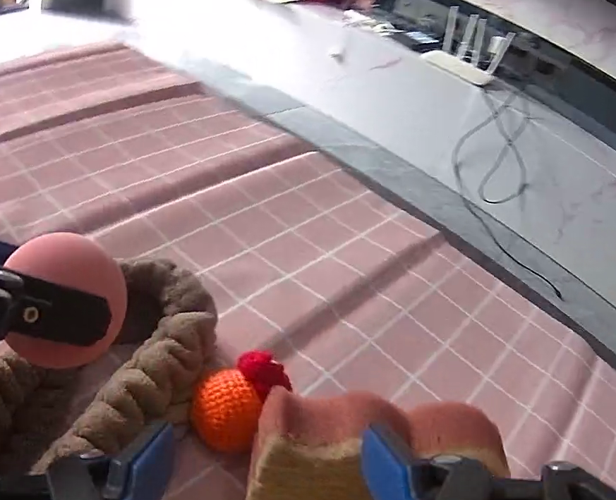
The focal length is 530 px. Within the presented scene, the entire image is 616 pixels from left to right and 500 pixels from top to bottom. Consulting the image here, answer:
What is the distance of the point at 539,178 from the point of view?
1.277m

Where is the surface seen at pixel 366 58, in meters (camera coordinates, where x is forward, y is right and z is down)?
(1.473, 0.175, -0.564)

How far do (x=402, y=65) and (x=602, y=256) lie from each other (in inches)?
29.33

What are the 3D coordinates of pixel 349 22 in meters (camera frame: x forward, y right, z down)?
(1.523, 0.134, -0.705)

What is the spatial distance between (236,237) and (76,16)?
2156mm

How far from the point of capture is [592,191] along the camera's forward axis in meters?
1.193

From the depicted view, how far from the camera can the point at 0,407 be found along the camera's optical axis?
0.203 m

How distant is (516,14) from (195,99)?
1.221 meters

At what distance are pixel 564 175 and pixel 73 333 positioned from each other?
1.321 meters

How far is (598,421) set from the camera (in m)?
0.341

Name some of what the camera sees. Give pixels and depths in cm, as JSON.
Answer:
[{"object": "ball", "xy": [67, 255], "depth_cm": 17.7}, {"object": "brown plush", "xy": [137, 383], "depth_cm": 23.2}, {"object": "red tuft", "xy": [262, 372], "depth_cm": 25.0}]

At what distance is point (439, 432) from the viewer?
21.2 centimetres

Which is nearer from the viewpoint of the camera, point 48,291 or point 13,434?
point 48,291

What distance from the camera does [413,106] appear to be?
143.9 centimetres

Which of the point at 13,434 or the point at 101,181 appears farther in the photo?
the point at 101,181

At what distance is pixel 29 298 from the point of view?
5.31 inches

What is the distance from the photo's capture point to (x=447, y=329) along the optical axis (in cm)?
37.8

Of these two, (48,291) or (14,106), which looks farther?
(14,106)
